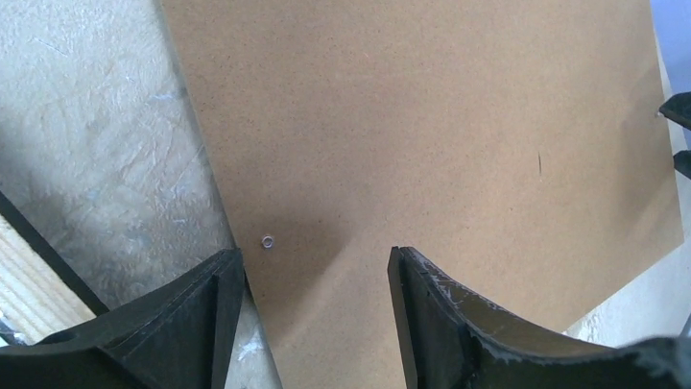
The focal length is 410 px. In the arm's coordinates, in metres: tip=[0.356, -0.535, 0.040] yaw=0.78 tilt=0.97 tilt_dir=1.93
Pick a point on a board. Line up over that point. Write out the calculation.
Board: at (423, 86)
Spot straight below the gripper: (298, 250)
Offset right in the picture ≈ 0.060 m
Offset up in the picture ≈ 0.072 m
Picture right, in the arm's axes = (cos(yaw), sin(yaw)) = (cos(0.78), sin(0.78)) = (0.711, 0.703)
Picture up, in the arm's axes = (-sin(yaw), cos(yaw)) = (-0.703, 0.711)
Move = offset right × picture right + offset up × picture up = 0.060 × (0.711, 0.703) + 0.072 × (-0.703, 0.711) = (-0.008, 0.093) m
Target = tip + move = (0.356, -0.535) + (-0.008, 0.093) = (0.348, -0.442) m
Distance to move = √((-0.008)² + 0.093²) = 0.093 m
Lined up before the move (within 0.02 m)? 0.093 ≥ 0.02, so no
